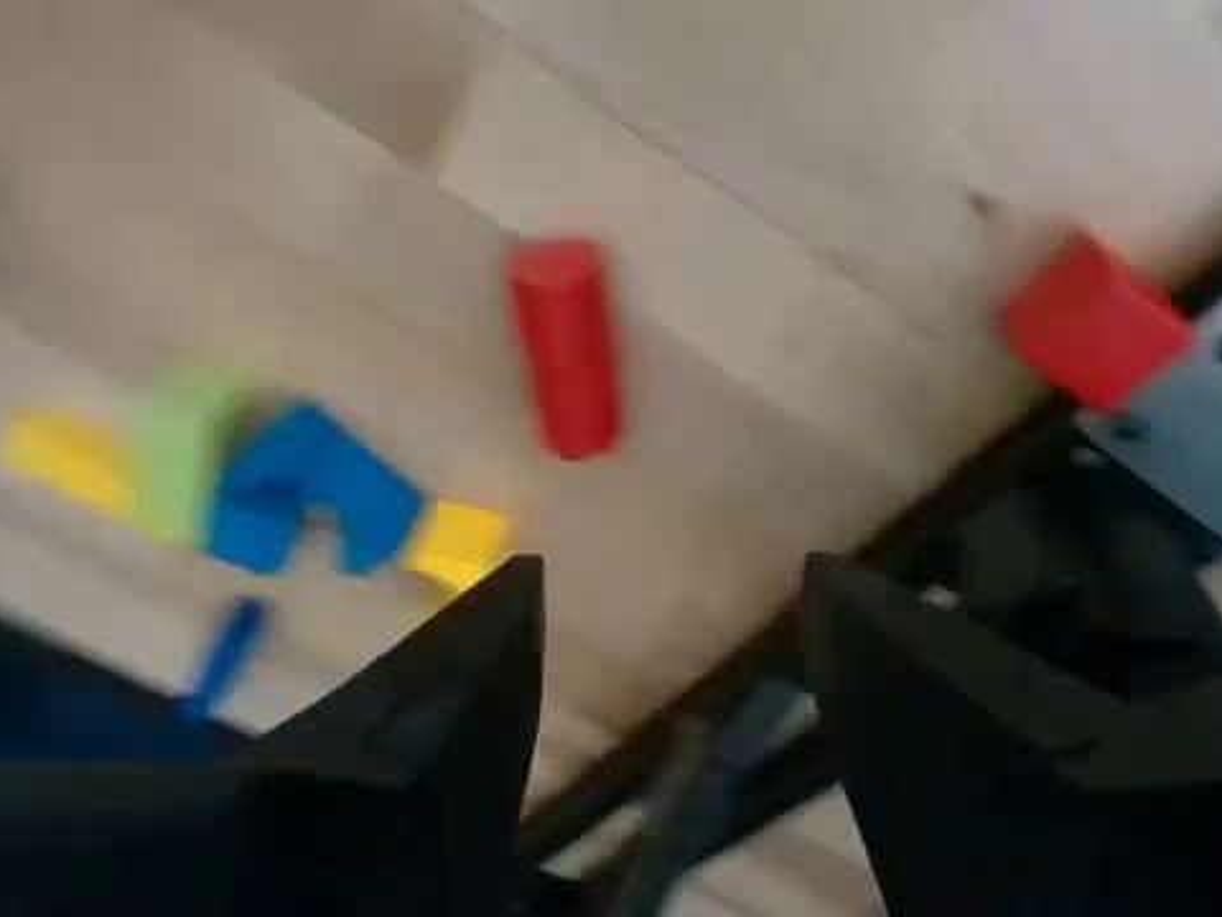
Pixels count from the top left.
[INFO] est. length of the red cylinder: 2.6 inches
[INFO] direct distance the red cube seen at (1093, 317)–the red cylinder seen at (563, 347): 5.4 inches
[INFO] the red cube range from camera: 8.1 inches
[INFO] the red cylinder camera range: 9.3 inches
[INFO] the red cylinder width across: 1.1 inches
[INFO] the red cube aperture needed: 1.6 inches
